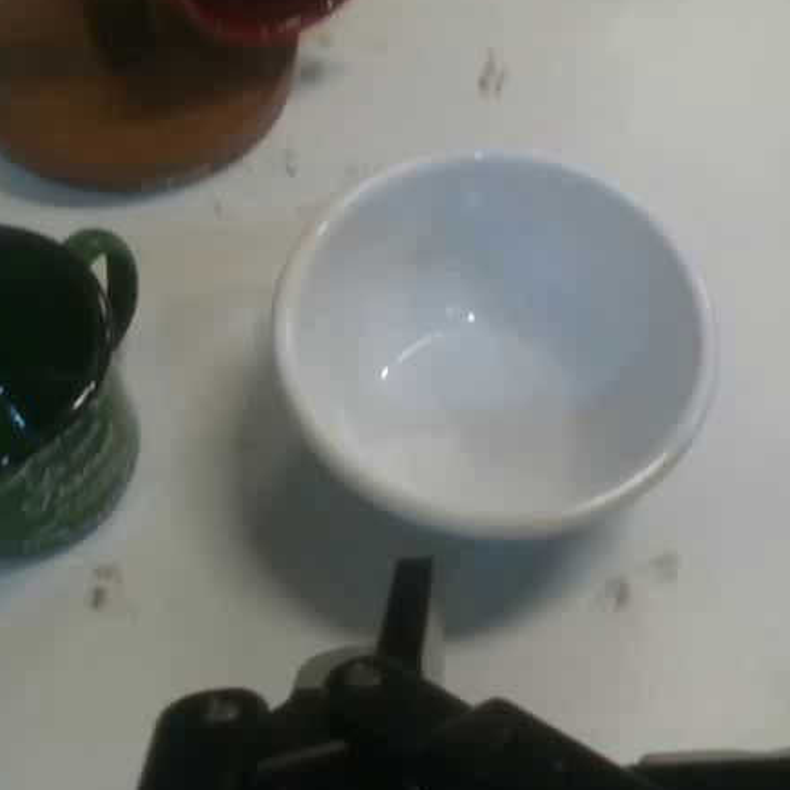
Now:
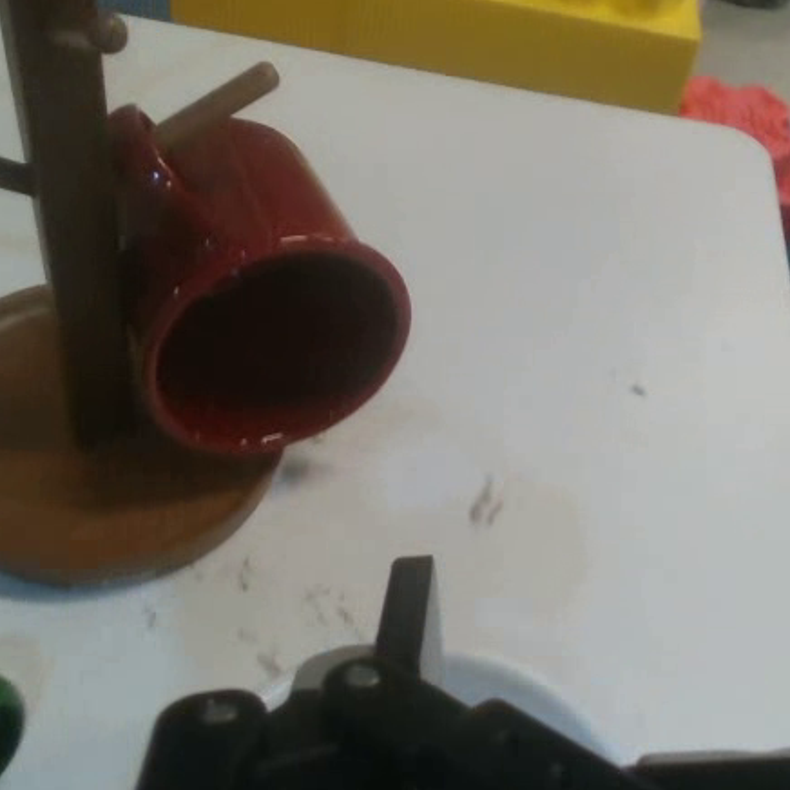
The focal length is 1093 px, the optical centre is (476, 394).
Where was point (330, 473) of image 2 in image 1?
[345, 70]
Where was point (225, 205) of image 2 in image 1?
out of view
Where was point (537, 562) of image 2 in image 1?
[551, 118]
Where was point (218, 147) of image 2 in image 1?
out of view
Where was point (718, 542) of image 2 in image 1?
[714, 77]
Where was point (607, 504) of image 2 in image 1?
[608, 60]
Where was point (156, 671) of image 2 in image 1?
[232, 247]
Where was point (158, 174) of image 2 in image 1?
out of view
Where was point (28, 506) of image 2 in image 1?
[78, 124]
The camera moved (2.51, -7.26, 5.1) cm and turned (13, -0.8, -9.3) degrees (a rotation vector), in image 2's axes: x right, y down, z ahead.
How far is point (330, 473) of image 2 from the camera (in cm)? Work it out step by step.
Match in image 1: (345, 70)
Lens distortion: small
Corrected for the turn = (345, 70) rotated by (-13, 0.8, 9.3) degrees = (398, 311)
Parallax in y = 311 - 473 = -162 px
Pixels from centre = 311 - 394 = -83 px
Depth = (focal length * move down - pixels from centre * move ahead) / parallax = (1093 * (-7.26) - (-83) * 5.1) / (-162) = (-7935.18 - (-423.3)) / (-162) = -7511.88 / (-162) = 46.4 cm
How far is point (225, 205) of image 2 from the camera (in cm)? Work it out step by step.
Match in image 1: out of view, so can't triangulate
Depth ~ 37.8 cm
